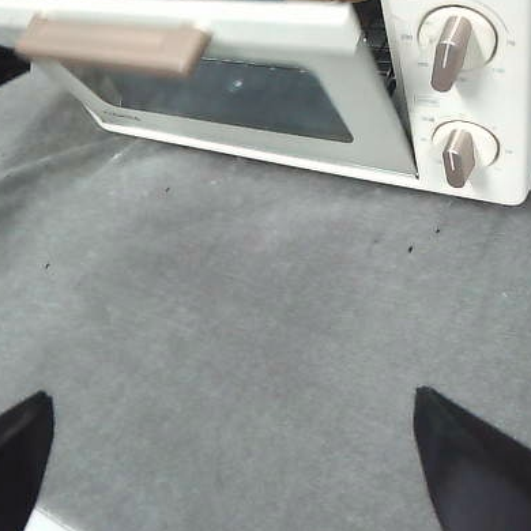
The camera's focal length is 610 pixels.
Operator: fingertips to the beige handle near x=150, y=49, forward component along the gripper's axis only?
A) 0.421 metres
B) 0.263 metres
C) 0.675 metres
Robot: B
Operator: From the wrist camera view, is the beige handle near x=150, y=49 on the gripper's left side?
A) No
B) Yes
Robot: B
